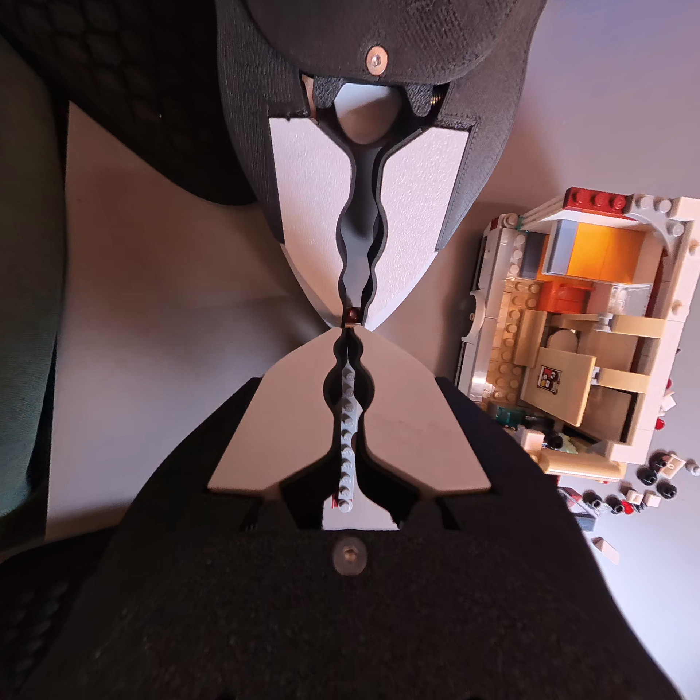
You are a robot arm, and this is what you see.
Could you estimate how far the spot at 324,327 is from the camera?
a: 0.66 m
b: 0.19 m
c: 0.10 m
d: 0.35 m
b
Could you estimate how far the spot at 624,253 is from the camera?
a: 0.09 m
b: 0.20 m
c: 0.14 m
c
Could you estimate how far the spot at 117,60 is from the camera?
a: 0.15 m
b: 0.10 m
a
